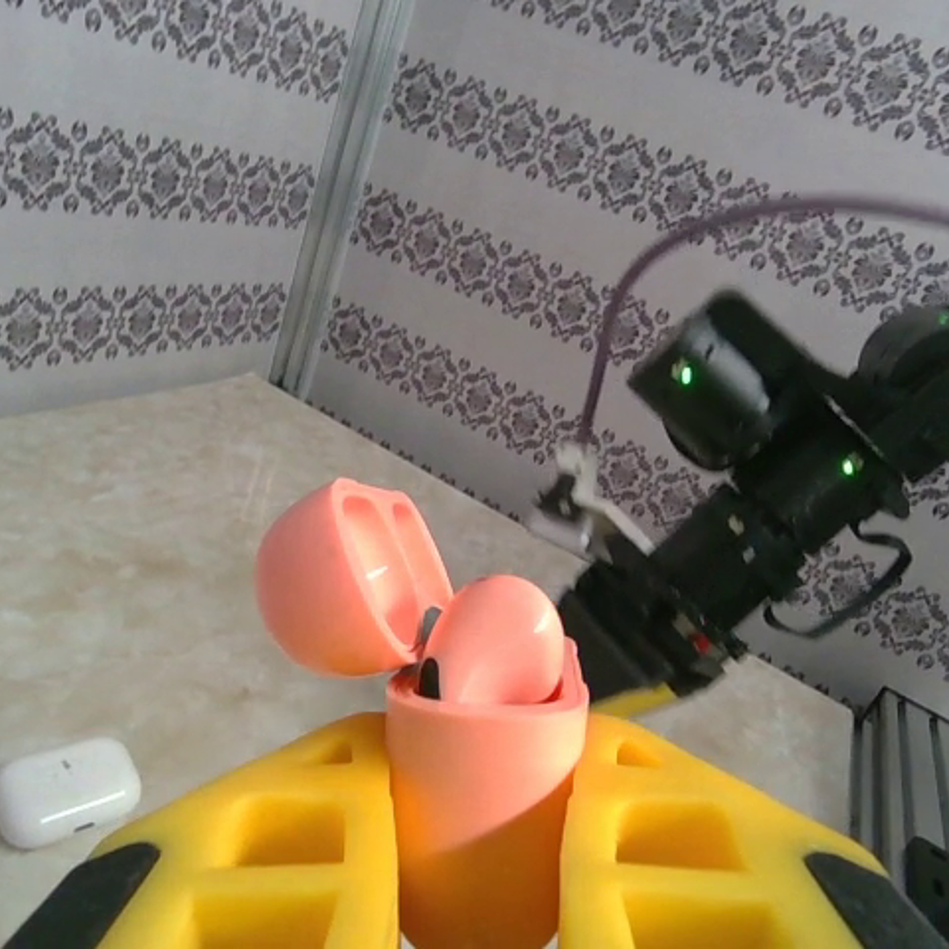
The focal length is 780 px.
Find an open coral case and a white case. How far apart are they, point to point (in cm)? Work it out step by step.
Open coral case: at (471, 781), depth: about 7.3 cm
White case: at (64, 789), depth: about 34.4 cm
Offset in the image plane: about 21.3 cm
Depth offset = 34.4 - 7.3 = 27.1 cm
Straight-line distance = sqrt(offset in the image plane^2 + depth offset^2) = sqrt(21.3^2 + 27.1^2) = 34.5 cm
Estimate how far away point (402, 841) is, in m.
0.077
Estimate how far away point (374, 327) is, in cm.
89.9
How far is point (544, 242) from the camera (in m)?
0.785
